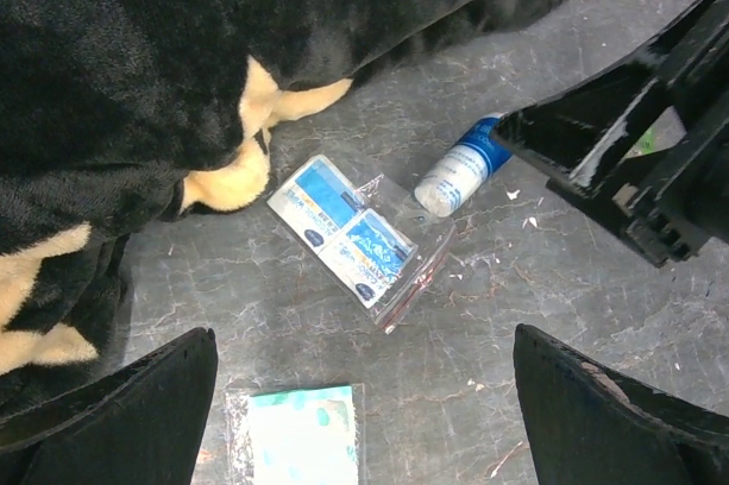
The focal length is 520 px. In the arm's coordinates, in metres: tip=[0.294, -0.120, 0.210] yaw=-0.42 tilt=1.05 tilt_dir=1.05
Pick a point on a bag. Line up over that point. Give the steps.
Bag: pixel (345, 232)
Spot straight below the gripper: (311, 350)
Gap right in the image: about 0.021 m
Gap up in the image: about 0.078 m
Image right, in the arm's axes = (cos(yaw), sin(yaw)) = (cos(-0.42), sin(-0.42)) = (0.913, -0.408)
Image up, in the arm's axes = (-sin(yaw), cos(yaw)) = (0.408, 0.913)
Move = gap right * image right + gap up * image up = 0.021 * (0.913, -0.408) + 0.078 * (0.408, 0.913) = (0.051, 0.063) m
Goal = tip + move = (0.294, -0.120) + (0.051, 0.063) = (0.345, -0.057) m
Length of the move = sqrt(0.051^2 + 0.063^2) = 0.081 m
Lined up before the move (within 0.02 m)? 0.081 >= 0.02, so no
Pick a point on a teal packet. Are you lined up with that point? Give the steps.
Teal packet: pixel (303, 461)
Spot straight below the gripper: (311, 350)
Gap right in the image: about -0.004 m
Gap up in the image: about -0.071 m
Image right, in the arm's axes = (cos(yaw), sin(yaw)) = (cos(-0.42), sin(-0.42)) = (0.913, -0.408)
Image up, in the arm's axes = (-sin(yaw), cos(yaw)) = (0.408, 0.913)
Move = gap right * image right + gap up * image up = -0.004 * (0.913, -0.408) + (-0.071) * (0.408, 0.913) = (-0.033, -0.063) m
Goal = tip + move = (0.294, -0.120) + (-0.033, -0.063) = (0.261, -0.183) m
Length of the move = sqrt((-0.033)^2 + (-0.063)^2) = 0.071 m
Lined up (within 0.02 m)? 0.071 >= 0.02, so no
